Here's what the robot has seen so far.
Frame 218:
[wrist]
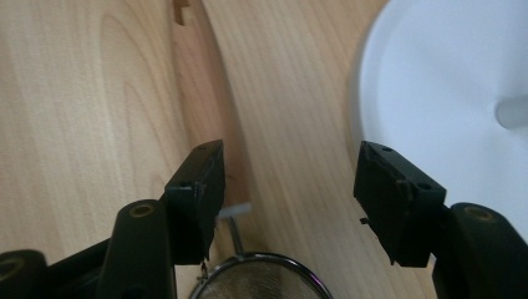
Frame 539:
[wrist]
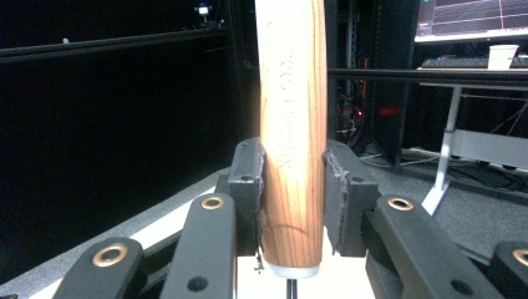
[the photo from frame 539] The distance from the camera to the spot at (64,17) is 98.8 centimetres.
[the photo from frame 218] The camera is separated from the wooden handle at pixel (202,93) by 12.4 centimetres.
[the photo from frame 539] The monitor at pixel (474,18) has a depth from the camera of 121.4 centimetres.
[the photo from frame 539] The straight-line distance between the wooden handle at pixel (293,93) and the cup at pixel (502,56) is 128.6 centimetres.
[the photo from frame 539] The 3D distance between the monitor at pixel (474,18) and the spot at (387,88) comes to 57.3 centimetres.
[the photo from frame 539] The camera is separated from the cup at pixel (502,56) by 98.5 centimetres.
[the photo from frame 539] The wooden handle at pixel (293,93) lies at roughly 8.9 centimetres from the camera.
